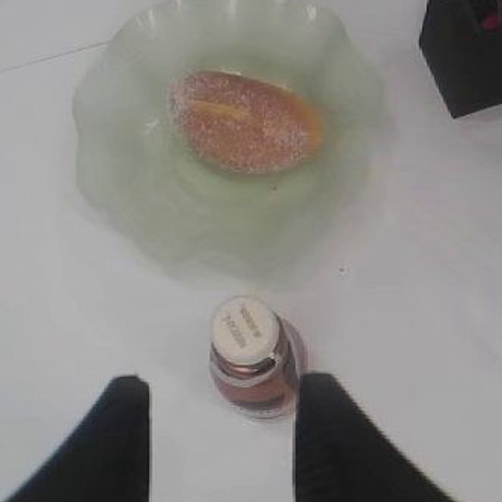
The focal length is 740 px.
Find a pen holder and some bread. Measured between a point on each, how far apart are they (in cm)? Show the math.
Pen holder: at (486, 65), depth ≈ 48.4 cm
Bread: at (241, 122), depth ≈ 50.3 cm
Difference across the image ≈ 16.1 cm
Depth difference = 50.3 - 48.4 = 1.9 cm
Total distance = √(difference across the image² + depth difference²) = √(16.1² + 1.9²) = 16.2 cm
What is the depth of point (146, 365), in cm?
51.8
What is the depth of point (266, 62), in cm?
56.9
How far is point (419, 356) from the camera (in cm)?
49.4
